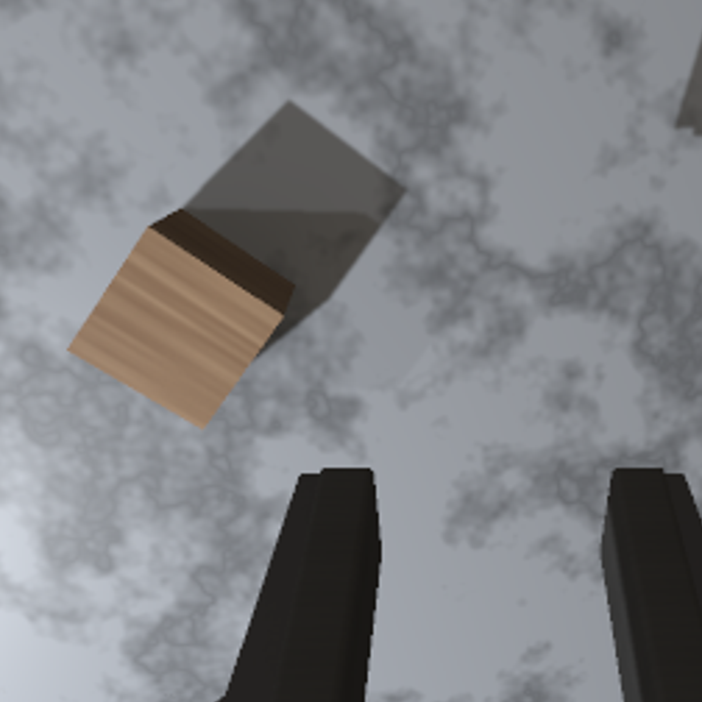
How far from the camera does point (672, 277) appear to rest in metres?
0.173

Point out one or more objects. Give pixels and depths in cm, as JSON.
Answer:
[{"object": "cube", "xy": [185, 316], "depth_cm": 15.0}]

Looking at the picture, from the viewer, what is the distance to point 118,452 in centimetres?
18.7

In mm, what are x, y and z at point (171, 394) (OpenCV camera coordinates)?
(-31, 8, 154)

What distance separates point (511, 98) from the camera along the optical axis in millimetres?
163

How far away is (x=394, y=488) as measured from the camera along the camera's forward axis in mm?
188

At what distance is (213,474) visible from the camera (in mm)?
188

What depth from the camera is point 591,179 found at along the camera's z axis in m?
0.167

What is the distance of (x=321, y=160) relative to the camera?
0.168m

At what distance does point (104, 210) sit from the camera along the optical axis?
6.77 inches
